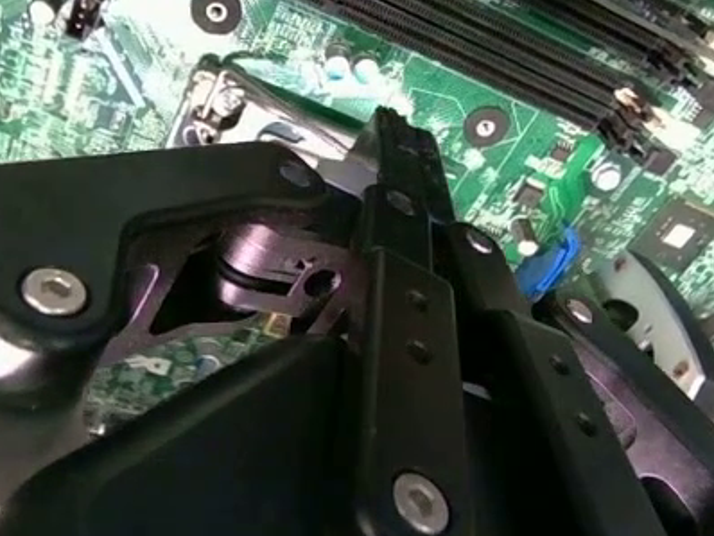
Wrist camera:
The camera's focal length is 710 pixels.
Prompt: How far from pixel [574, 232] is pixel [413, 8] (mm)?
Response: 87 millimeters

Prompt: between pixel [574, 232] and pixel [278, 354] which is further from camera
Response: pixel [574, 232]

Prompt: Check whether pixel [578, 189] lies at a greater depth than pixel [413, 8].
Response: yes

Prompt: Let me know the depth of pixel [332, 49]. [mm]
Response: 171 millimeters

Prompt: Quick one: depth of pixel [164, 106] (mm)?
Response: 179 millimeters

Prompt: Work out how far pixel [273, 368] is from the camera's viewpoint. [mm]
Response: 81 millimeters

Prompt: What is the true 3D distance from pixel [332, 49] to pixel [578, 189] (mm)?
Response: 81 millimeters

